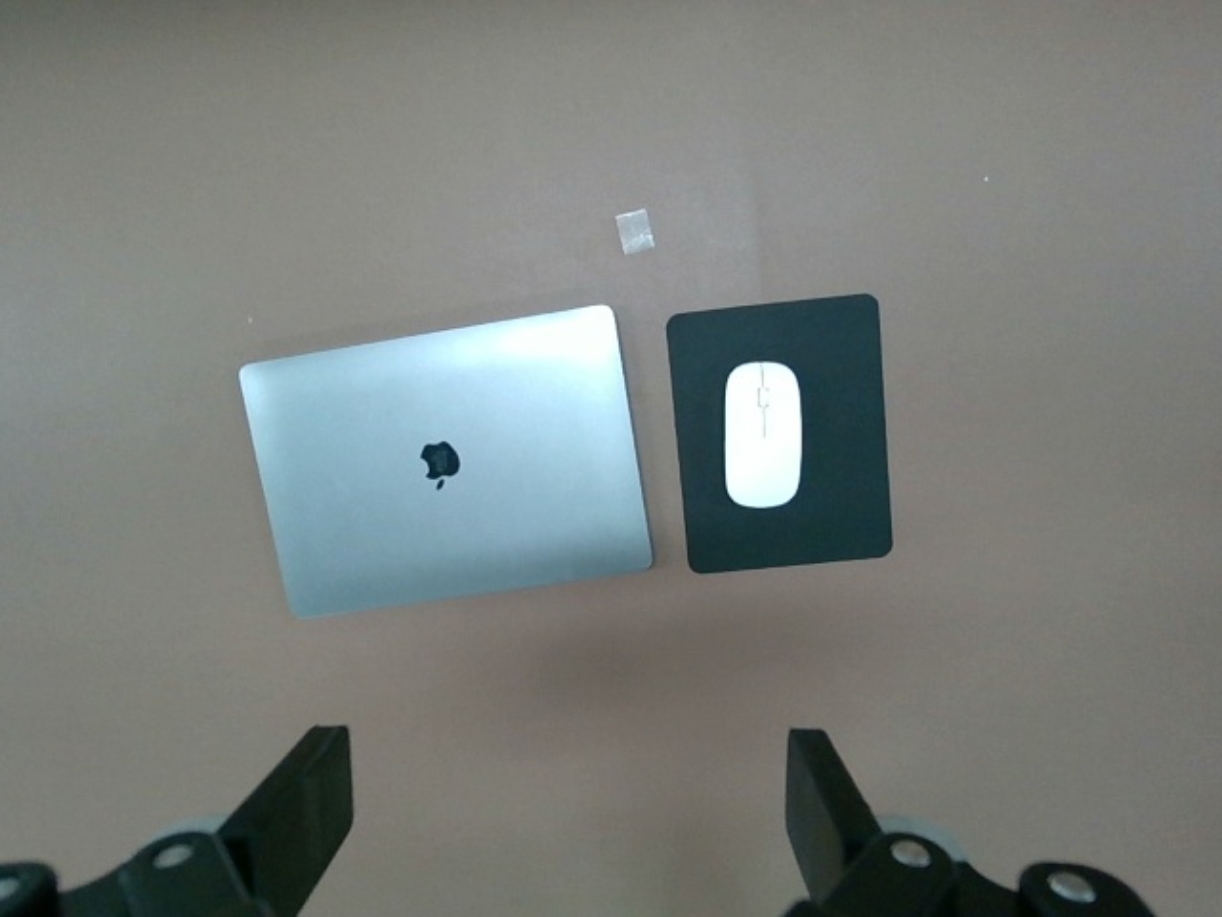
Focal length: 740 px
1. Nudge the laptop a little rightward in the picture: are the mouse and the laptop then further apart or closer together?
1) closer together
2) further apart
1
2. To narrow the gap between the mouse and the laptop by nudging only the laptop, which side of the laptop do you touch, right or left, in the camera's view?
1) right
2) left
2
